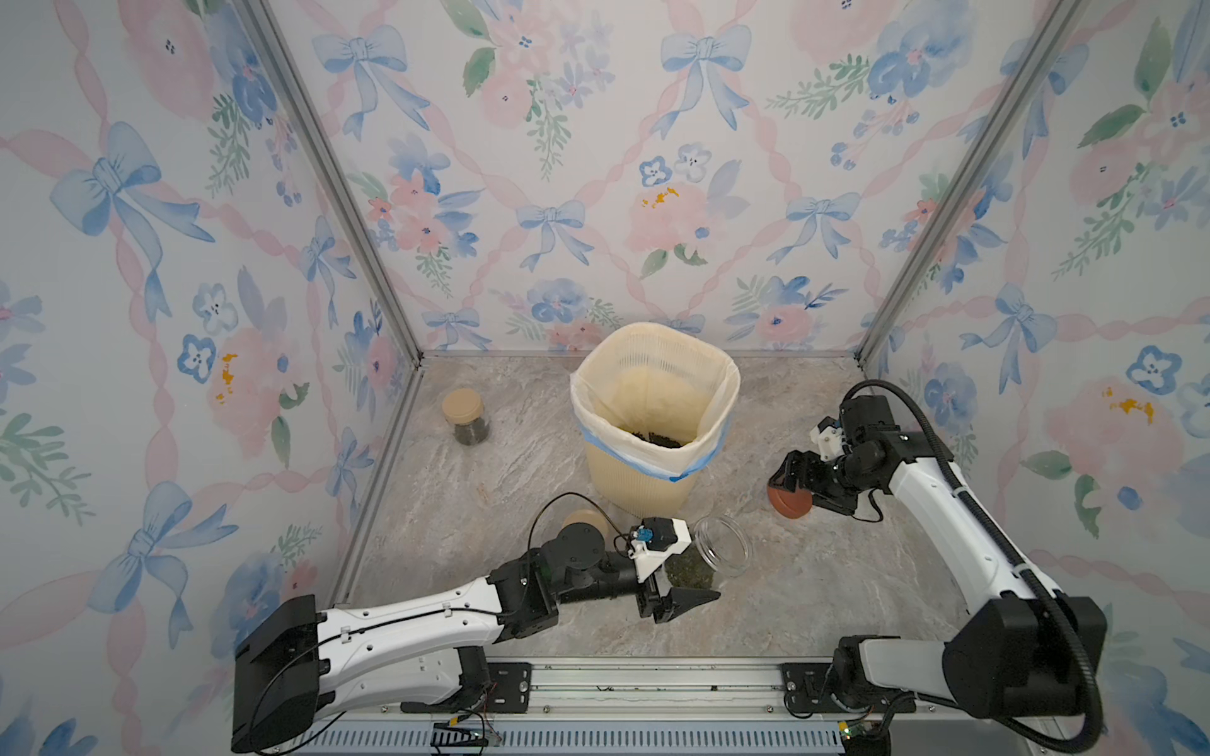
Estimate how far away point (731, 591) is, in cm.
85.8
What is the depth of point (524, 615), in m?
0.539
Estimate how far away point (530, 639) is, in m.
0.807
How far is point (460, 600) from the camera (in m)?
0.525
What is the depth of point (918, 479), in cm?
53.8
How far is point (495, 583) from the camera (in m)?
0.553
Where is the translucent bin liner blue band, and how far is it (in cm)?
(656, 406), 99.7 cm
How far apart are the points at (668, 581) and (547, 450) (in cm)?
49.3
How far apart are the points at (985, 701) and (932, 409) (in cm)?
74.3
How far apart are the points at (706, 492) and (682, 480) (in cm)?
27.2
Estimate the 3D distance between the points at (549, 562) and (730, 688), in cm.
46.6
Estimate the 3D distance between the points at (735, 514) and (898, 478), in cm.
42.4
